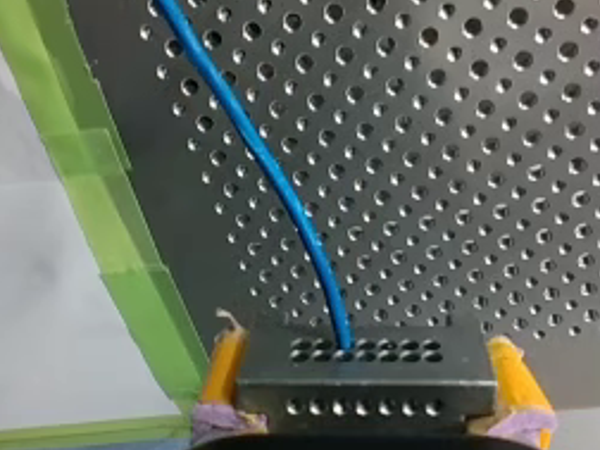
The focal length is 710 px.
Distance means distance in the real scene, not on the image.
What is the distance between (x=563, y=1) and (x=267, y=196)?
17.6cm

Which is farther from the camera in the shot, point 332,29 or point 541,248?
point 541,248

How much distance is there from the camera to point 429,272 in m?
0.403

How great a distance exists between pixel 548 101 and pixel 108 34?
213 millimetres

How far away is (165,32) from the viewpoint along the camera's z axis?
351 mm

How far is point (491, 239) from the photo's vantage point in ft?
1.259

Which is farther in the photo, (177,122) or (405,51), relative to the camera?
(177,122)

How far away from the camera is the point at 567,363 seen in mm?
423

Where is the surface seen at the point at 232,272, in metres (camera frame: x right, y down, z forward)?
(-0.040, 0.028, 0.427)

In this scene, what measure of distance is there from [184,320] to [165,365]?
0.045 metres

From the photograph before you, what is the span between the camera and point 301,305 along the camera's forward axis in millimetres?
433

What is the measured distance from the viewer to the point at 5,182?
0.421m

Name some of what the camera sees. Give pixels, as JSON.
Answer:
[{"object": "blue cable", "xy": [255, 151]}, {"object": "grey metal connector", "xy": [363, 389]}]

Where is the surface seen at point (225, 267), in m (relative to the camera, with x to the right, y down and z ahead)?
(-0.044, 0.025, 0.425)

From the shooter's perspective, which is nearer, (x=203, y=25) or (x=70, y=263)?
(x=203, y=25)

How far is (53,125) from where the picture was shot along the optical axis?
0.391m

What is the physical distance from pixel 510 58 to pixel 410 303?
0.155 m

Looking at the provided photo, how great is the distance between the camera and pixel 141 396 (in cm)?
50.7
